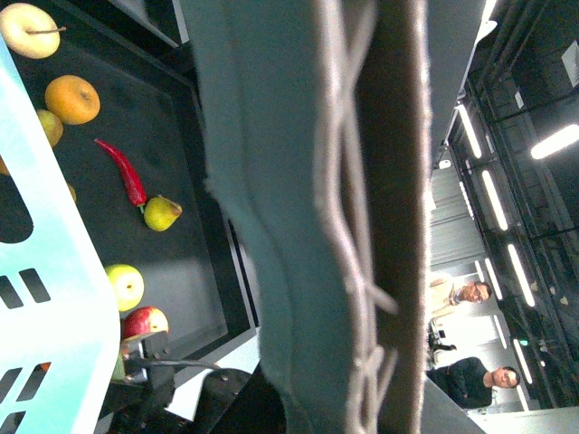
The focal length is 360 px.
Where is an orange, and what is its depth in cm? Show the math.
Pixel: (71, 97)
Edge pixels: (57, 115), (89, 83)
Size in the image = √((89 - 57)² + (115 - 83)²) = 45 px
Actual size ≈ 7.7 cm
Depth = focal length · actual size / size in the image = 360 · 7.7 / 45 = 61.6 cm
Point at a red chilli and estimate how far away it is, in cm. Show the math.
Pixel: (133, 184)
Edge pixels: (107, 143), (144, 205)
Size in the image = √((144 - 107)² + (205 - 143)²) = 72 px
Actual size ≈ 13.4 cm
Depth = focal length · actual size / size in the image = 360 · 13.4 / 72 = 67.0 cm
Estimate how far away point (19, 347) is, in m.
0.22
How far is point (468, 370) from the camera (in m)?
0.07
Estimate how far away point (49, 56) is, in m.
0.63
